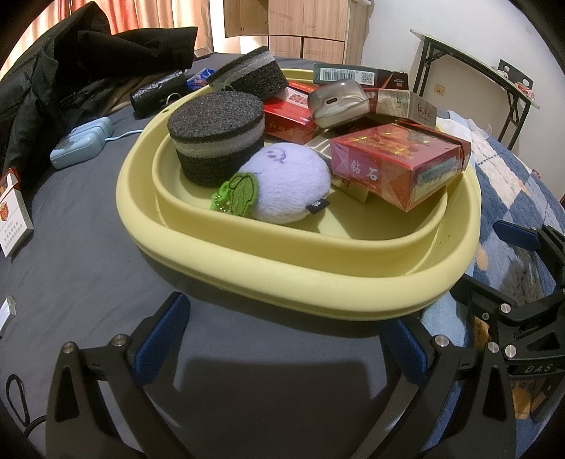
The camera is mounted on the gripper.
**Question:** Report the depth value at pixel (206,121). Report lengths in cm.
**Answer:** Roughly 11.0 centimetres.

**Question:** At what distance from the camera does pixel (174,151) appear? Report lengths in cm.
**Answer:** Roughly 14.6 centimetres.

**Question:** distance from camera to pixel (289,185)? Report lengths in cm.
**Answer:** Roughly 10.1 centimetres.

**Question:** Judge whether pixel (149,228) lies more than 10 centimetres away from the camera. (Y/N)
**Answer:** N.

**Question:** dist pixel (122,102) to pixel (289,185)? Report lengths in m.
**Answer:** Roughly 0.378 metres.

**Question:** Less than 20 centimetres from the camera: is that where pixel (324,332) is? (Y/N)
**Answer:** Y.

